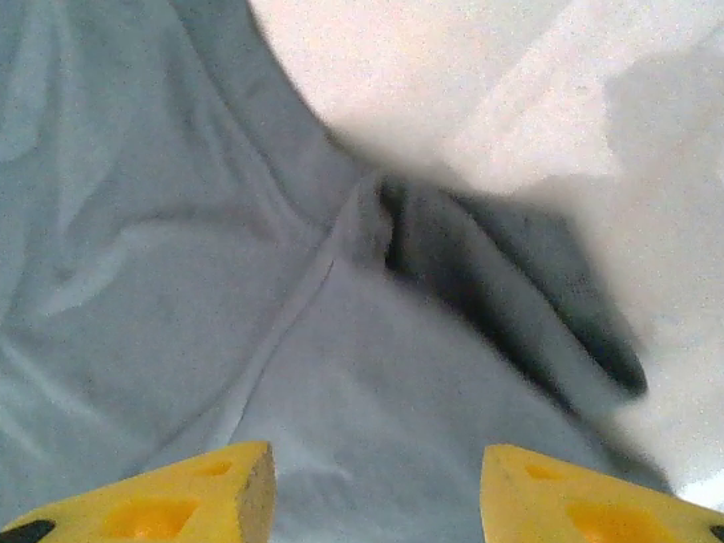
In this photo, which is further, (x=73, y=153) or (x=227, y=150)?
(x=73, y=153)

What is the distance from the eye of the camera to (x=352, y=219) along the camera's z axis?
0.594ft

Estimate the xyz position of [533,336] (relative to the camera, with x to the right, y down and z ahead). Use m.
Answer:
(0.054, 0.020, 0.162)

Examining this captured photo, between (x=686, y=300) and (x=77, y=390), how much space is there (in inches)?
11.71

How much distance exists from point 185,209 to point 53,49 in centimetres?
9.4

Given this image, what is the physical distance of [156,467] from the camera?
0.911ft

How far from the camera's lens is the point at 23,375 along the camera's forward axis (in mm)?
317

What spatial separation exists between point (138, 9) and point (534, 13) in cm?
14.8

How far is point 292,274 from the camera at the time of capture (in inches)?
7.87

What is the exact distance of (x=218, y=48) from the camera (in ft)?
0.62

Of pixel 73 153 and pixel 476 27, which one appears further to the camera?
pixel 73 153

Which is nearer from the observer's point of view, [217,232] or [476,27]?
[476,27]

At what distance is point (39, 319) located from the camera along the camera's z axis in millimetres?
292

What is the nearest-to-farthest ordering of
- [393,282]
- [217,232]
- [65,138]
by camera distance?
[393,282]
[217,232]
[65,138]

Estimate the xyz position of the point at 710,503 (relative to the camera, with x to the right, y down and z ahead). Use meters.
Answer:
(0.104, 0.069, 0.151)

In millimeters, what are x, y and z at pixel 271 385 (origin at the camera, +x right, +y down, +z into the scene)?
(-38, 48, 220)

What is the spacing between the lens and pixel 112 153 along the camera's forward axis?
0.23m

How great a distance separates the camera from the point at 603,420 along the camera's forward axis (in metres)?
0.16

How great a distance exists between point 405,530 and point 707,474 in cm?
11.2

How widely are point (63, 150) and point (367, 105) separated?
15.9 centimetres

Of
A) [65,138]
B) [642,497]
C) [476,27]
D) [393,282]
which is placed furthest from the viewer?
[65,138]

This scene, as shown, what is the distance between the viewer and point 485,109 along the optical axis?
15.2cm

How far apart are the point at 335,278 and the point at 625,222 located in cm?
9.7
